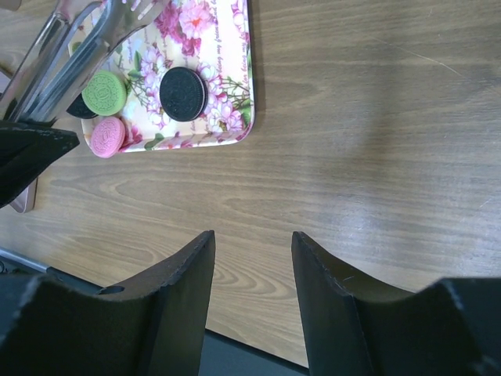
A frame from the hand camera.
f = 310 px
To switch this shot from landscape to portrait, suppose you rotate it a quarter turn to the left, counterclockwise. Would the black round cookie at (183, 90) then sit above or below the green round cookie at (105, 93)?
above
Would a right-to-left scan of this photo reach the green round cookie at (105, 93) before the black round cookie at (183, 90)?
no
